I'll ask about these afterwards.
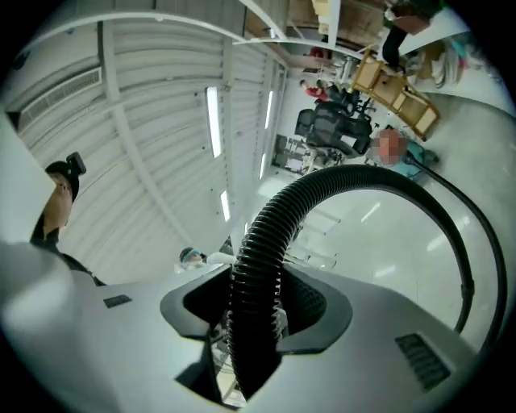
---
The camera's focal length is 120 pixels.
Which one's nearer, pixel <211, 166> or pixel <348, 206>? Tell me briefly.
Pixel <348, 206>, by the look of it.
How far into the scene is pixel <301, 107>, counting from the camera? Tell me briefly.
3.9 m or so.
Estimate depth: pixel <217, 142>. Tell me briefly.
It's about 2.1 m away.
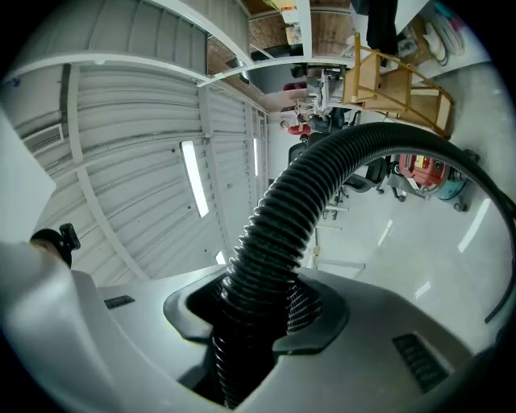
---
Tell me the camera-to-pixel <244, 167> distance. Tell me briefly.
About 4.0 m from the camera.
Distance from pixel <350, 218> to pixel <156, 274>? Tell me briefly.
Roughly 3.6 m.
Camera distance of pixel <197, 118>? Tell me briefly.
Close to 1.9 m.
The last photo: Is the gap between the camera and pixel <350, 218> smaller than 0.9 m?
nope
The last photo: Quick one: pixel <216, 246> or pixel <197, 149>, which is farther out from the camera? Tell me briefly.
The farther one is pixel <216, 246>.
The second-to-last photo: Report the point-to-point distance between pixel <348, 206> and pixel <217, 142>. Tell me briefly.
About 2.6 m, straight-line.
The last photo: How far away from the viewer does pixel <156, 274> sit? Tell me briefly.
Somewhere near 1.5 m.
